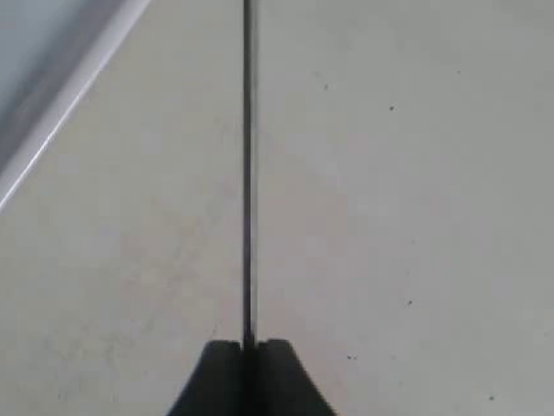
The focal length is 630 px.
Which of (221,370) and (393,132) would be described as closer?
(221,370)

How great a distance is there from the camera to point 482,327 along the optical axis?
0.726 feet

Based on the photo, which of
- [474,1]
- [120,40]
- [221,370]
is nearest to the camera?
[221,370]

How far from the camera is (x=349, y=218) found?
0.713 feet

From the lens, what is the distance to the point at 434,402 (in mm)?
219

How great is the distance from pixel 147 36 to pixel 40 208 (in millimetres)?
67

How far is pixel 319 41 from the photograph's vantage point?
8.55 inches

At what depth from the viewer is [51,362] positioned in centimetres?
20.6

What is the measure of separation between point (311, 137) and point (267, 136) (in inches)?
0.59

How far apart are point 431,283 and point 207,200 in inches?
3.20

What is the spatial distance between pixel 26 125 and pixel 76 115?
0.053 ft

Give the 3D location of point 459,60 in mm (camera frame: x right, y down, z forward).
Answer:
(62, -50, 222)

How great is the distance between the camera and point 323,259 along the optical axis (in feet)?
0.709

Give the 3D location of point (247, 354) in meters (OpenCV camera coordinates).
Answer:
(-0.005, 0.025, 0.109)

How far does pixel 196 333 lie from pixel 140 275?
27 mm

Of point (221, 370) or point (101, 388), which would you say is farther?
point (101, 388)

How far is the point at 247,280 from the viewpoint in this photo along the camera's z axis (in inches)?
8.39

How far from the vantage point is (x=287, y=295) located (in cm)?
21.5

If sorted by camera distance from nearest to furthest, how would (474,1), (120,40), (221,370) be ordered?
(221,370), (120,40), (474,1)

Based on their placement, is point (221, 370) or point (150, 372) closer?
point (221, 370)

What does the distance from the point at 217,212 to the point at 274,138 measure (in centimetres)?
3.1

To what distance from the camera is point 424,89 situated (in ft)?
0.725

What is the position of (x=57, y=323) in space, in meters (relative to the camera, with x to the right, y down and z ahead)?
(-0.072, 0.038, 0.206)
